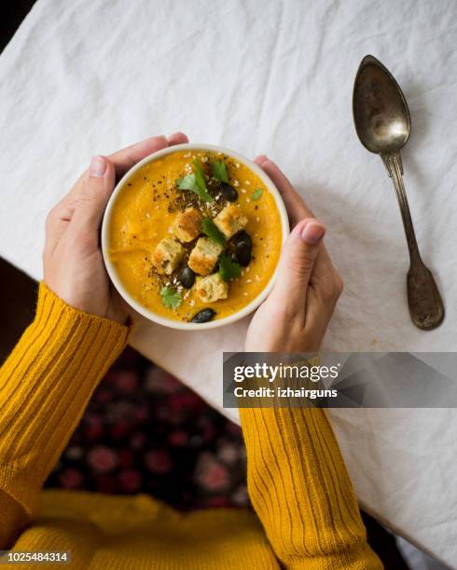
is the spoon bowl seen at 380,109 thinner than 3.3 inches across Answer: yes
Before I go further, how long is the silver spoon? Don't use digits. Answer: eight inches
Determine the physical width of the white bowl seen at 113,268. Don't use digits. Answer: five inches
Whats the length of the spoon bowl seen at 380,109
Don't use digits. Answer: three inches
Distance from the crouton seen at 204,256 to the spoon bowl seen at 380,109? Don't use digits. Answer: seven inches
